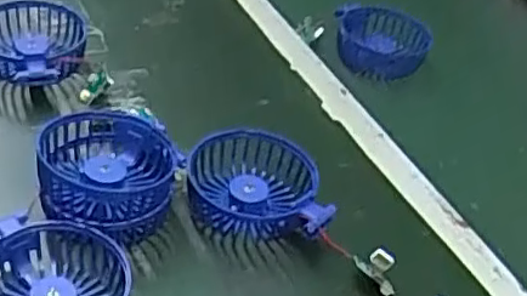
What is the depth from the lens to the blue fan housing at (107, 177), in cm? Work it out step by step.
Edge pixels: (36, 168), (177, 168)
Physical size across the view ≈ 9.4 cm
Size in pixels = 177 - 36 = 141 px
Focal length ≈ 750 px
Depth = focal length · physical size / size in pixels = 750 · 9.4 / 141 = 50.0 cm
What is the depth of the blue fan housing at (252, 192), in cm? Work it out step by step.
Edge pixels: (189, 205), (334, 206)
Physical size across the view ≈ 10.1 cm
Size in pixels = √((334 - 189)² + (206 - 205)²) = 145 px
Depth = focal length · physical size / size in pixels = 750 · 10.1 / 145 = 52.2 cm
